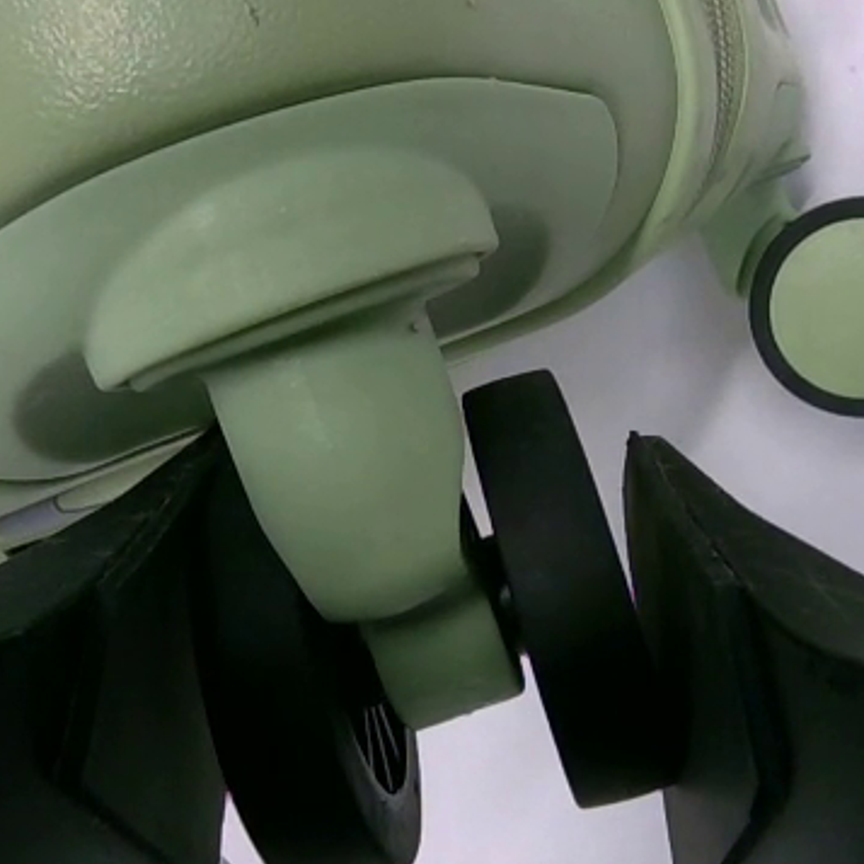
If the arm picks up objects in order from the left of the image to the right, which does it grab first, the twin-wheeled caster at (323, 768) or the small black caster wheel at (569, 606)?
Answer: the twin-wheeled caster
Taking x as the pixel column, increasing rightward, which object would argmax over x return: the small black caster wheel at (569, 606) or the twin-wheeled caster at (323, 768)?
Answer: the small black caster wheel
